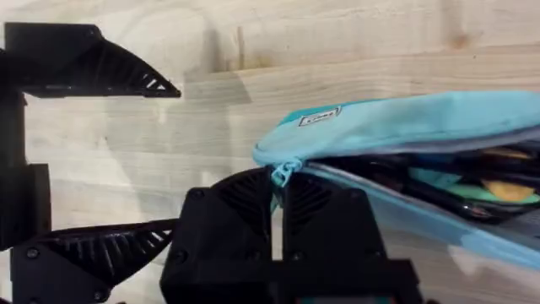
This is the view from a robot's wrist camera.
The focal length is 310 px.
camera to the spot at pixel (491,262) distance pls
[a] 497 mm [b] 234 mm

[b]

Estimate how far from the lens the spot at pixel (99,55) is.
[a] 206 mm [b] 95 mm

[a]

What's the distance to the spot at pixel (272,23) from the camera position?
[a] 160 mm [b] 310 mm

[b]

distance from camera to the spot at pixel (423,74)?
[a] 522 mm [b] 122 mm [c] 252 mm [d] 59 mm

[c]

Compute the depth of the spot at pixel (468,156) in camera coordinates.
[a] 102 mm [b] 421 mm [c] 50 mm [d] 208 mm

[d]

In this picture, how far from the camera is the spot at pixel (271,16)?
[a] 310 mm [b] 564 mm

[a]

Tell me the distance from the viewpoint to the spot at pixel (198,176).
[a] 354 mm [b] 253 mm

[a]

